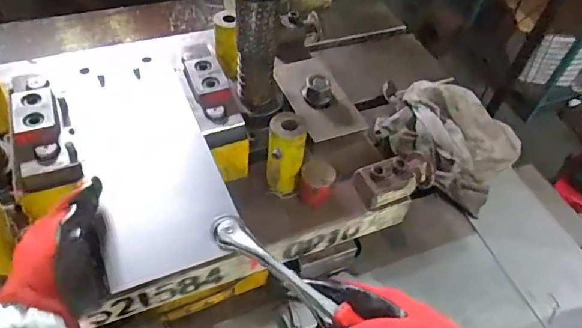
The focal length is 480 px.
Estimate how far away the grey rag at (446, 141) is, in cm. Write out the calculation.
Opposite edges: (385, 82), (507, 168)
Actual size ≈ 24.6 cm
Apparent size = sqrt((507 - 385)^2 + (168 - 82)^2) = 149 px
Depth = focal length * actual size / apparent size = 480 * 24.6 / 149 = 79.2 cm
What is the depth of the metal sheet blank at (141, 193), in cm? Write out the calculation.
Opposite edges: (128, 71), (177, 272)
Actual size ≈ 20.4 cm
Apparent size = sqrt((177 - 128)^2 + (272 - 71)^2) = 207 px
Depth = focal length * actual size / apparent size = 480 * 20.4 / 207 = 47.3 cm
